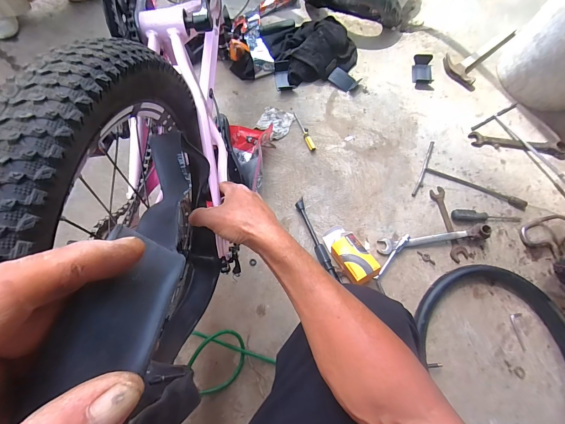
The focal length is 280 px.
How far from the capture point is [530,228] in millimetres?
773

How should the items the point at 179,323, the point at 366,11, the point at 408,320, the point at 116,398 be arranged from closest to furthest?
the point at 116,398 → the point at 408,320 → the point at 179,323 → the point at 366,11

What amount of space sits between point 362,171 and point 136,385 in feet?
2.596

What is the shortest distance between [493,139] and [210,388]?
3.324 feet

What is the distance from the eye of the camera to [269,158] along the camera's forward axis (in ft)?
2.774

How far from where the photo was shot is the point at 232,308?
687 millimetres

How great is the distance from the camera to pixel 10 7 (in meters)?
1.006

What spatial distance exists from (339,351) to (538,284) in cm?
74.0

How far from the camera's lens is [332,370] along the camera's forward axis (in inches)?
11.65

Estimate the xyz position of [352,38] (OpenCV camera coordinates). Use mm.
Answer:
(256, -630, 1031)

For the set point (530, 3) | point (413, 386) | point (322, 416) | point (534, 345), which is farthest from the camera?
point (530, 3)

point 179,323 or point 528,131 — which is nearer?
point 179,323

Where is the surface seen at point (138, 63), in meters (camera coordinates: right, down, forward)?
(-0.120, -0.124, 0.237)

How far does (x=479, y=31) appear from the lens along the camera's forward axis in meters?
0.968

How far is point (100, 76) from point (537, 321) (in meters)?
0.981

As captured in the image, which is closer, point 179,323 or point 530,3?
point 179,323

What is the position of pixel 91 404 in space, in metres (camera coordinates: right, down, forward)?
(-0.066, 0.066, 0.097)

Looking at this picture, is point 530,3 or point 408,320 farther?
point 530,3

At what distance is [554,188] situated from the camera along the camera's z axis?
82.6cm

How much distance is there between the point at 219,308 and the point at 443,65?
1.034m

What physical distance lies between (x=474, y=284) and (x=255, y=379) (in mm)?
578

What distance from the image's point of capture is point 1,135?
0.147m

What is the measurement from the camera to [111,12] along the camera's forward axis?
1.219 ft
